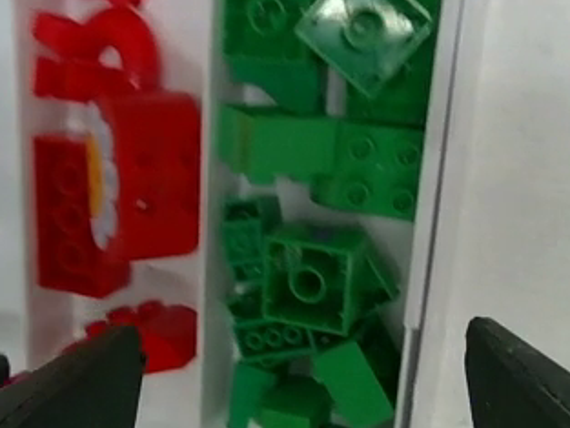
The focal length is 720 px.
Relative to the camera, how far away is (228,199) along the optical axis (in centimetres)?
26.9

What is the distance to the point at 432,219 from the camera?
0.743 ft

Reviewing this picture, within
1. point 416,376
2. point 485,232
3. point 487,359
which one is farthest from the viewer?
point 485,232

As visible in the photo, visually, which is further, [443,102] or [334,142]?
[334,142]

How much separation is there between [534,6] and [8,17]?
211 mm

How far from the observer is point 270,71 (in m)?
0.252

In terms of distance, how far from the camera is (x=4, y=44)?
0.313 metres

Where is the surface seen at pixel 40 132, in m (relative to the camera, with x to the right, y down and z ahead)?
(-0.097, -0.033, 0.294)

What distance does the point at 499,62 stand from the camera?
253 mm

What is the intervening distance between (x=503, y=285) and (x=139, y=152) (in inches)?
5.59

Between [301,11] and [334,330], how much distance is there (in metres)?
0.108

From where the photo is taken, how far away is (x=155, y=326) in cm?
28.8

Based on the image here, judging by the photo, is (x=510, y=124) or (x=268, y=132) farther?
(x=510, y=124)

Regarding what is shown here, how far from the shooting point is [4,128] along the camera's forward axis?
1.059ft

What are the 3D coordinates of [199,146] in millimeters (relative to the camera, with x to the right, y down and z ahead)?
(-30, -24, 260)

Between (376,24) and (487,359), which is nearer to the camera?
(487,359)

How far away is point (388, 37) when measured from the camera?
0.224m

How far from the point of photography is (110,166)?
255 mm

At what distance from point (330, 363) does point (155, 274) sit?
94 mm

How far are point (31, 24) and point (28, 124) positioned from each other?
0.038 meters

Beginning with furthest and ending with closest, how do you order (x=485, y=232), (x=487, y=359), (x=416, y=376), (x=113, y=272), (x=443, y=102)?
1. (x=113, y=272)
2. (x=485, y=232)
3. (x=416, y=376)
4. (x=443, y=102)
5. (x=487, y=359)

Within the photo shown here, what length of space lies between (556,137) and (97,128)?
0.164 metres

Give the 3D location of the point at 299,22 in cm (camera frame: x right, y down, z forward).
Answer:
(0.5, -6.0, 22.8)
